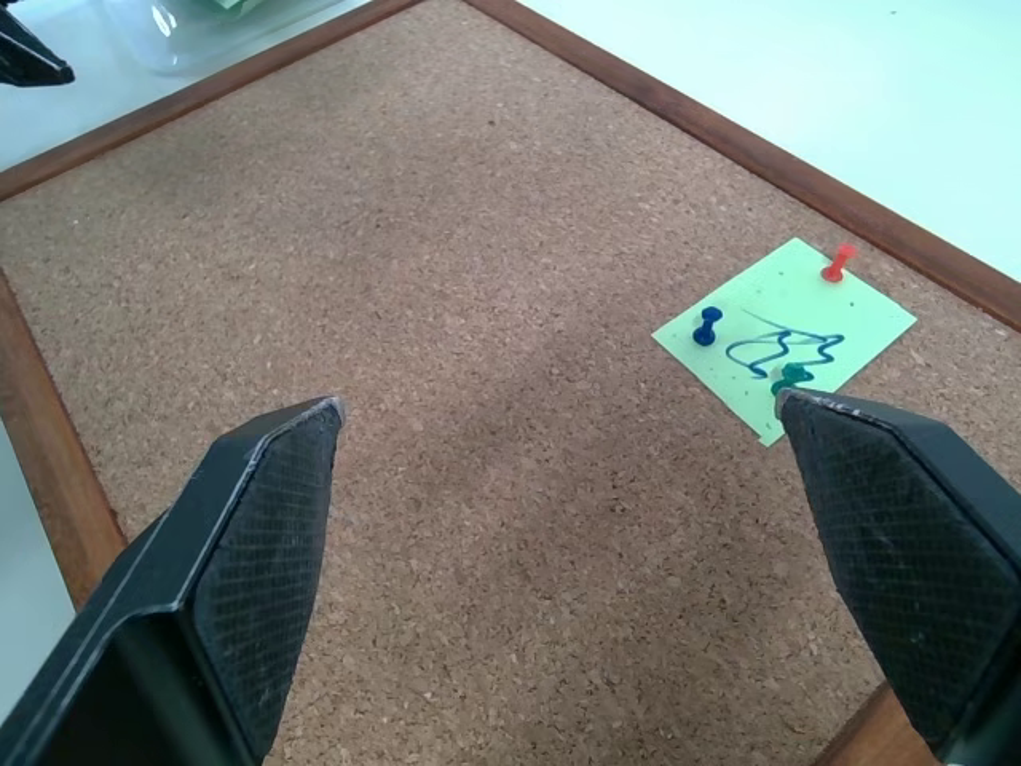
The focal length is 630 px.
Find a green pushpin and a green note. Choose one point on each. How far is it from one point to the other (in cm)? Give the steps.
Green pushpin: at (795, 374), depth ≈ 20.6 cm
Green note: at (785, 315), depth ≈ 21.8 cm
Offset across the image ≈ 2.1 cm
Depth offset = 21.8 - 20.6 = 1.2 cm
Total distance = sqrt(offset across the image^2 + depth offset^2) = sqrt(2.1^2 + 1.2^2) = 2.4 cm
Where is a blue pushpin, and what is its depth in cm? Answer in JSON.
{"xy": [704, 335], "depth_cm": 21.3}
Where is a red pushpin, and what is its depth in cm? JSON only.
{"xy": [835, 272], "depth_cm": 22.3}
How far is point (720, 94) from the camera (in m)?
0.30
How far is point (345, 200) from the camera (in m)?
0.27
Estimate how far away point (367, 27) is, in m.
0.35
